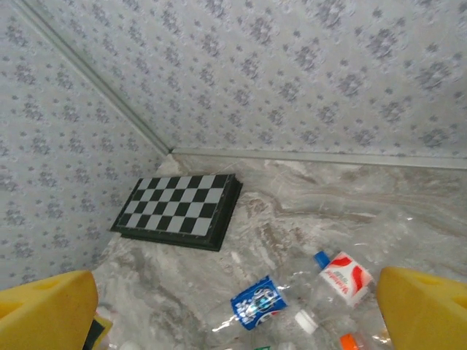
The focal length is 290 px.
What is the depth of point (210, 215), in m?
0.630
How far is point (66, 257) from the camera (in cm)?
78.7
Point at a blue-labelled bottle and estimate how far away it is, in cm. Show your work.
Location: (259, 302)
Endpoints: (256, 283), (275, 314)
Size in pixels = sqrt((275 - 256)^2 + (314 - 283)^2) = 36 px
Actual size ≈ 5.4 cm
Depth = focal length * actual size / size in pixels = 290 * 5.4 / 36 = 43.5 cm
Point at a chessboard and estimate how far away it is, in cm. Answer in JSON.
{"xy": [179, 208], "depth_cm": 69.4}
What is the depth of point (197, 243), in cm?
60.3
